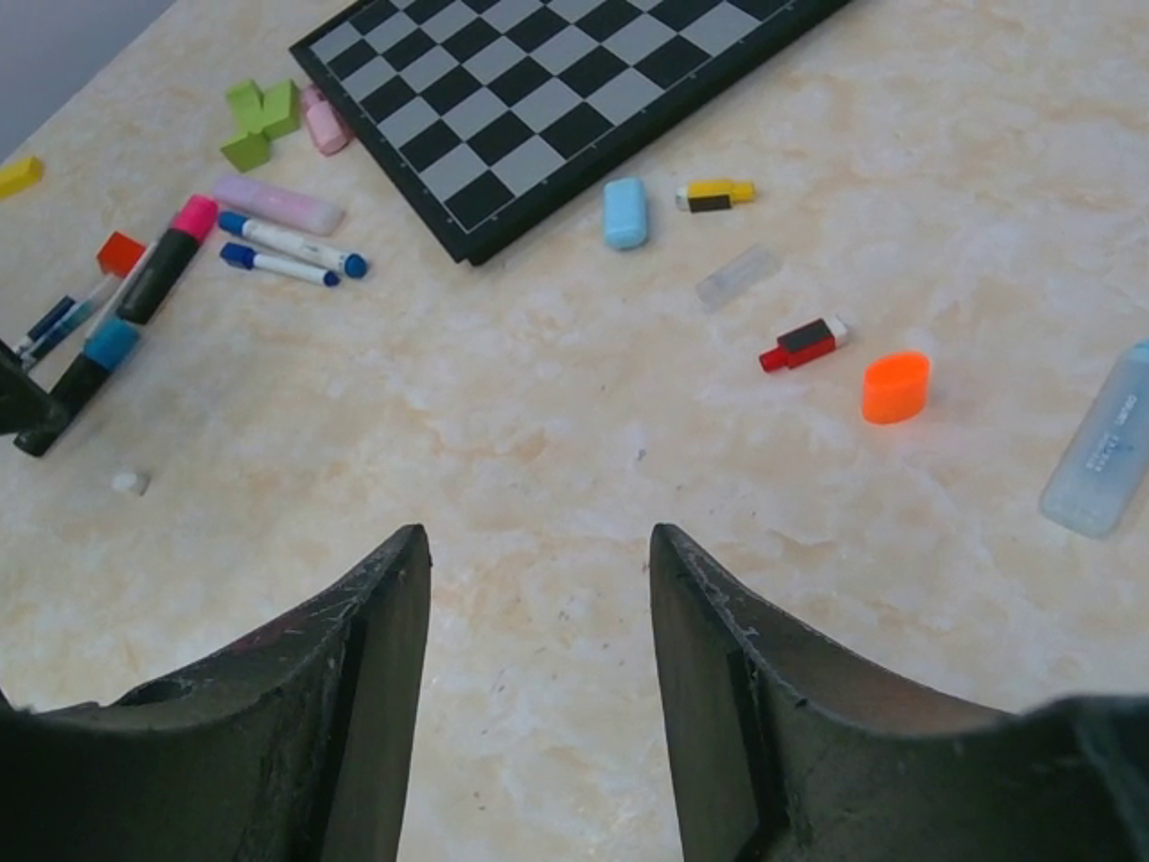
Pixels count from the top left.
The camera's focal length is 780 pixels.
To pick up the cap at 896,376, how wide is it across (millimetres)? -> 26 millimetres
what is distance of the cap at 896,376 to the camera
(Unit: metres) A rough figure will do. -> 0.32 metres
